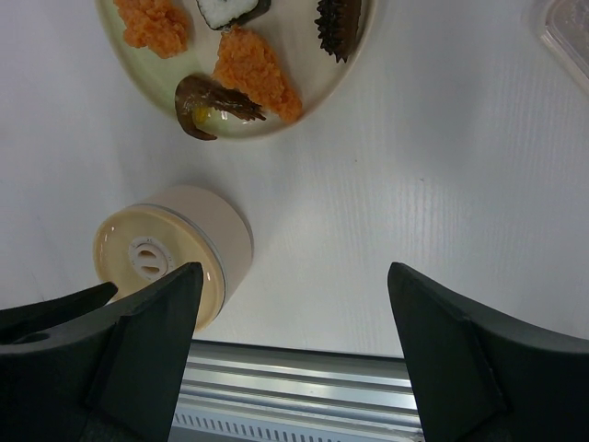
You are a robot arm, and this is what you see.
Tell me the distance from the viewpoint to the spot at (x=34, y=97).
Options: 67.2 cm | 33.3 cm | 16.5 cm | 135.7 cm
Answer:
33.3 cm
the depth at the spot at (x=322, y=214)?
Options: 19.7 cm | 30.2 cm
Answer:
30.2 cm
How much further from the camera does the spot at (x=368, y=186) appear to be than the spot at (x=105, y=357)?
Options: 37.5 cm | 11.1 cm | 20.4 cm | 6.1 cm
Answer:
20.4 cm
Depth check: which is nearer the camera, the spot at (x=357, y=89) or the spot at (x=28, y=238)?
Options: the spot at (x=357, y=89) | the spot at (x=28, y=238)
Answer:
the spot at (x=357, y=89)
